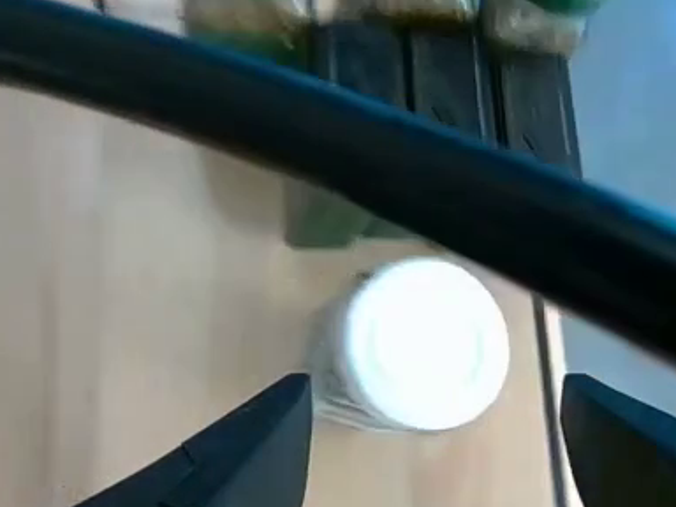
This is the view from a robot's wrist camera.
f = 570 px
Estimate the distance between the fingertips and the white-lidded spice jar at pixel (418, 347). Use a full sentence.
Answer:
The white-lidded spice jar at pixel (418, 347) sits 1.4 inches from the gripper's fingertips.
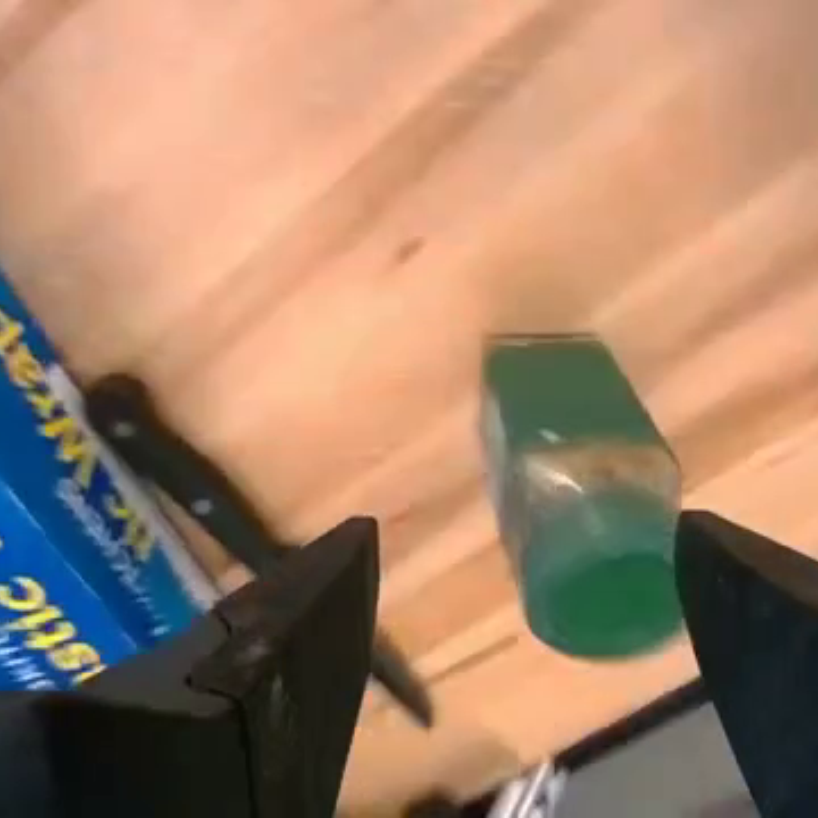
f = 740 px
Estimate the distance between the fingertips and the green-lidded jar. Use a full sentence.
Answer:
The green-lidded jar sits 2.9 inches from the gripper's fingertips.
